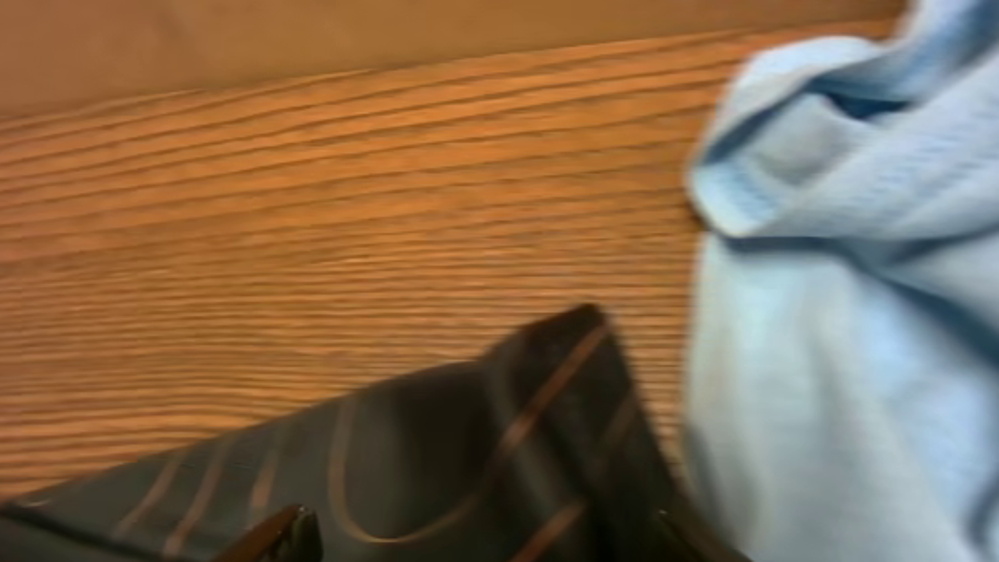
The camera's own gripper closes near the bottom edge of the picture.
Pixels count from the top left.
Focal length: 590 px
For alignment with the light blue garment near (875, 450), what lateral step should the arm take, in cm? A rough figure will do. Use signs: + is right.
7
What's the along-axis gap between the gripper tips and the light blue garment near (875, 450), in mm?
12
